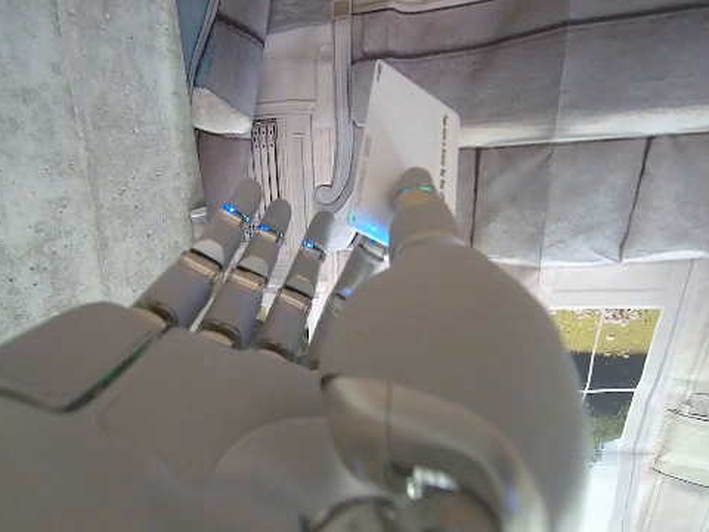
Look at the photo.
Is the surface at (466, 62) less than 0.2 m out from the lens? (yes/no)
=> no
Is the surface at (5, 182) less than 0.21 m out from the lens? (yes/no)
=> no
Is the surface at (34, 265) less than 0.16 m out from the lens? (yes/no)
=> no
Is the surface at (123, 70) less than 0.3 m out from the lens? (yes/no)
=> no
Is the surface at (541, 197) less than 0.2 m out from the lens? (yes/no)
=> no
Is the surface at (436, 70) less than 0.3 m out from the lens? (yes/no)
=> no
